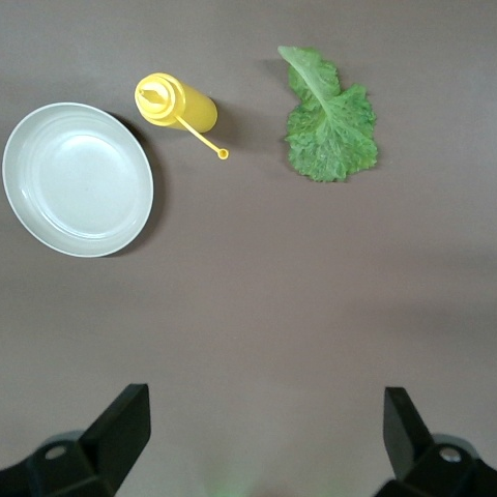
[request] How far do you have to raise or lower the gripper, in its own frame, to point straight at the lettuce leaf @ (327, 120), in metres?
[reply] 0.178 metres up
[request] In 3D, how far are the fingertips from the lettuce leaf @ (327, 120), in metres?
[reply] 0.389 metres
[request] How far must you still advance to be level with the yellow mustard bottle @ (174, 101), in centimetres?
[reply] 22.7 centimetres
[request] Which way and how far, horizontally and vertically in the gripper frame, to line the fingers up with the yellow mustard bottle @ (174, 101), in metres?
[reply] 0.100 metres to the left, then 0.172 metres up
